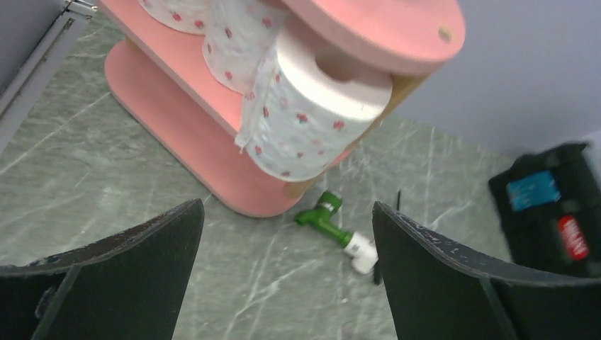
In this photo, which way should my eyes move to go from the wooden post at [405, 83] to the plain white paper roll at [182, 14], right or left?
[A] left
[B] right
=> A
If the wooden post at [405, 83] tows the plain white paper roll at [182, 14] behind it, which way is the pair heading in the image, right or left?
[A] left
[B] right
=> B
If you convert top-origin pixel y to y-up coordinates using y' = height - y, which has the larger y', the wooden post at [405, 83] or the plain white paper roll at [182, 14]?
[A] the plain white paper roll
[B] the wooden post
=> A
